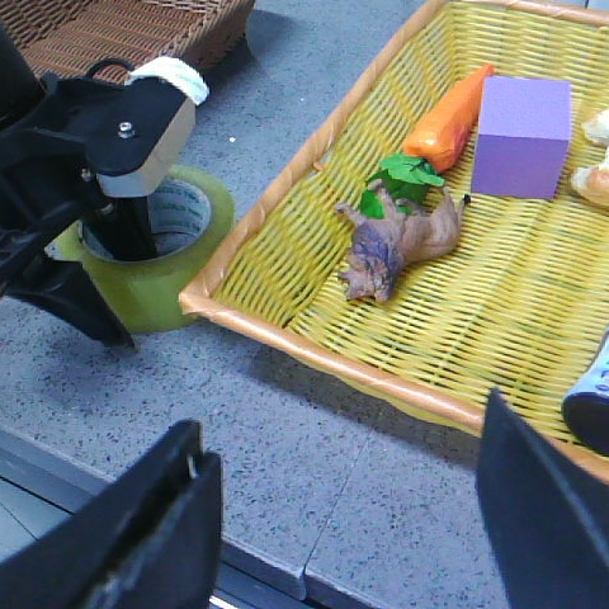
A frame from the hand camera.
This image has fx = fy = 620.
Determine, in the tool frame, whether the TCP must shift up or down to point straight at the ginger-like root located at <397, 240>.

down

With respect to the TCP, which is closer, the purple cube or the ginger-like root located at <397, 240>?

the ginger-like root

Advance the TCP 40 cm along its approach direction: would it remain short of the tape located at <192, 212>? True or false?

false

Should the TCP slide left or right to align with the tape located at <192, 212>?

left

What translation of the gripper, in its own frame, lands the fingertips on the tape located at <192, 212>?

left by 10.3 cm / down by 3.1 cm / forward by 32.5 cm

